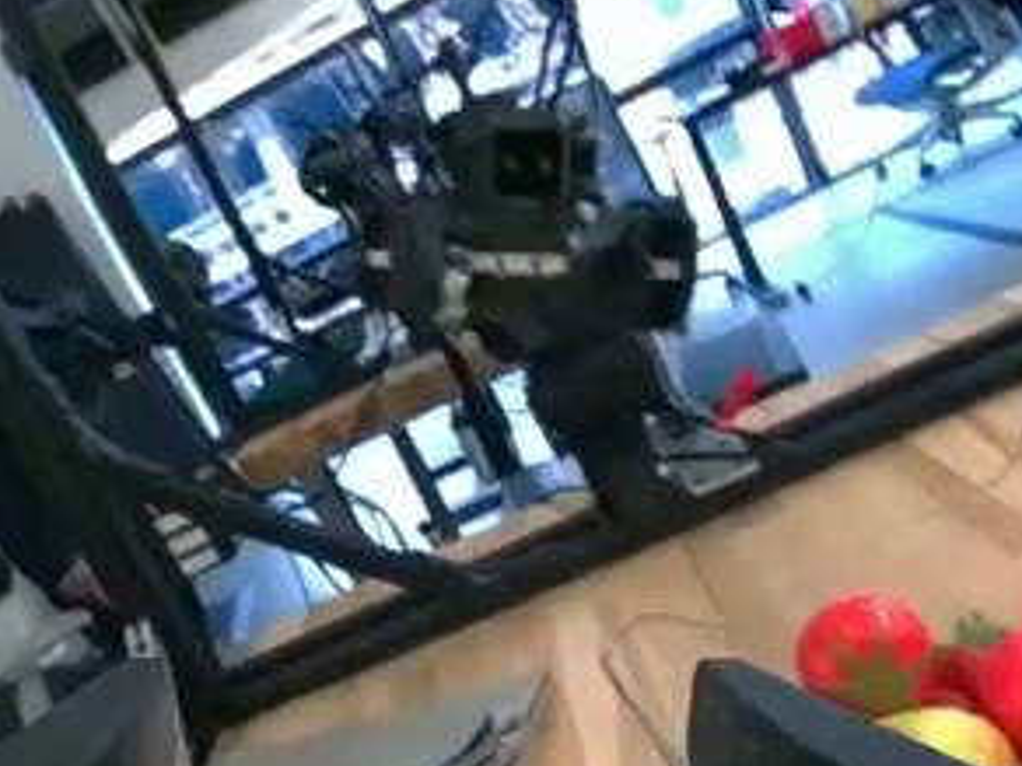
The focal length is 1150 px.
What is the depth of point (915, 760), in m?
0.083
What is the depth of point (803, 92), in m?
3.929
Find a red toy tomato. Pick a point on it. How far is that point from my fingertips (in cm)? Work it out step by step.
Where the fingertips would meet: at (467, 708), depth ~ 10.9 cm
Red toy tomato: at (862, 641), depth ~ 46.4 cm
Ahead = object depth - fingertip depth = 46.4 - 10.9 = 35.5 cm
Right of the fingertips ~ 19.6 cm
Down from the fingertips ~ 3.4 cm
Distance = sqrt(ahead**2 + right**2 + down**2) = sqrt(35.5**2 + 19.6**2 + 3.4**2) = 40.7 cm
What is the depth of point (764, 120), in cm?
395.7
